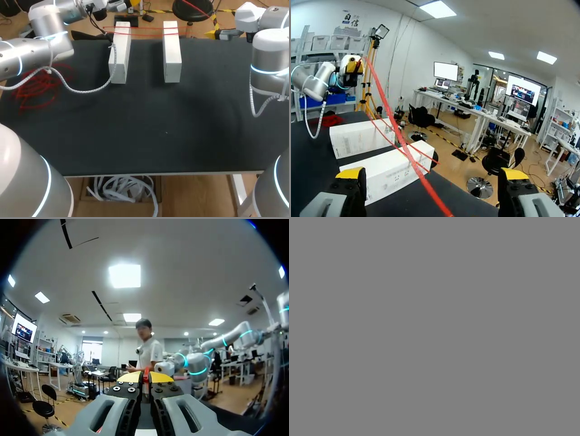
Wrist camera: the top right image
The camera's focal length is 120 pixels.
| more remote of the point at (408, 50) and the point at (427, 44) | the point at (427, 44) |
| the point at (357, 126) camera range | 0.4 m |
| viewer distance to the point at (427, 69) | 3.5 m |
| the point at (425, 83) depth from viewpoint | 3.6 m |
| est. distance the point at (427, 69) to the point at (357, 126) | 3.4 m |
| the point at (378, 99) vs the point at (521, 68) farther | the point at (521, 68) |
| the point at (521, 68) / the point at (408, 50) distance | 4.6 m |
